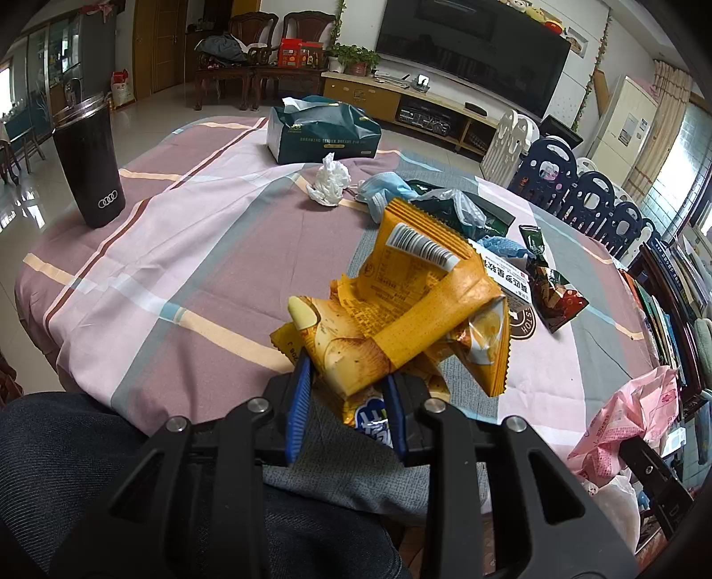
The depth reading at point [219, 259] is 22.6 centimeters.
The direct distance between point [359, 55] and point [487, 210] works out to 222.1 centimeters.
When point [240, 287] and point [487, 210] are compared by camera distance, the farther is point [487, 210].
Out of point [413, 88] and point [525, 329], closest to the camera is point [525, 329].
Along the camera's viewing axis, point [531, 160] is 112.5 centimeters out.
